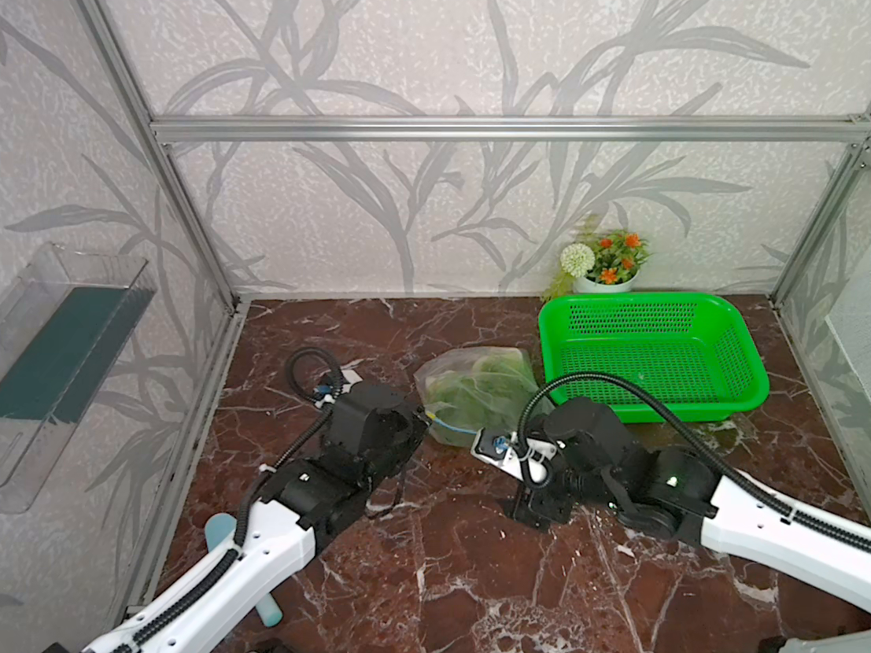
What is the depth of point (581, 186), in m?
1.080
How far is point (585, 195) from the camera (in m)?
1.096
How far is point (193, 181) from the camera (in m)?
1.047
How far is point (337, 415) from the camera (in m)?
0.583
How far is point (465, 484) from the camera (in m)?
0.960
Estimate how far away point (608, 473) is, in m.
0.547
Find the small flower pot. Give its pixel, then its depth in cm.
(582, 284), 110.5 cm
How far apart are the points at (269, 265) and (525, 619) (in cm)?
84.5
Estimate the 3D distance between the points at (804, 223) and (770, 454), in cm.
47.2
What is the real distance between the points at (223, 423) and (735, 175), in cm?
103.3
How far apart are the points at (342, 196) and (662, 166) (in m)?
0.591
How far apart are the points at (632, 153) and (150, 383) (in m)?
0.932
